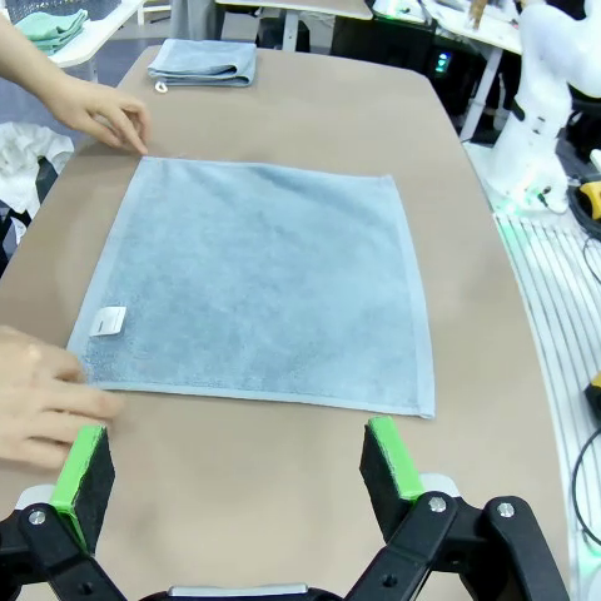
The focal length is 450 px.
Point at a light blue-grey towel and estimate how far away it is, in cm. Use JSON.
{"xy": [267, 282], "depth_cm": 46.6}
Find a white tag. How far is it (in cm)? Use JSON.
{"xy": [108, 319], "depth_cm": 43.1}
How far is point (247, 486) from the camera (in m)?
0.34
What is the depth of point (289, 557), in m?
0.31
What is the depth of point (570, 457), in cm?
48.9
